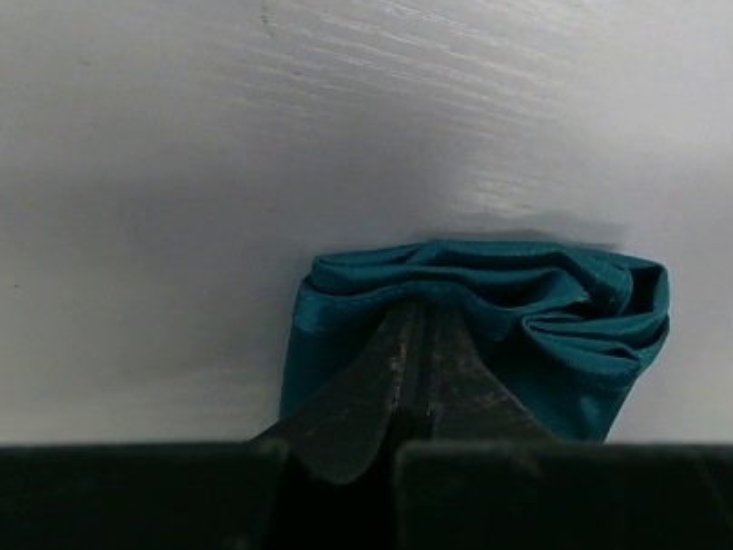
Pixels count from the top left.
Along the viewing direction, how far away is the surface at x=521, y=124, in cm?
About 14.0 cm.

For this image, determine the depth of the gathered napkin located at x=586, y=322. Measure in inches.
5.9 in or so.

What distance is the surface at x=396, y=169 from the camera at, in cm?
Looks like 13.6 cm.

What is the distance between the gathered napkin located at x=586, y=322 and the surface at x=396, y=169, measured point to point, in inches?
They're about 2.1 in apart.

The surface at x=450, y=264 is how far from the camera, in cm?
Close to 14.7 cm.

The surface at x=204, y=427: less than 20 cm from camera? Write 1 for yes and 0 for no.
1

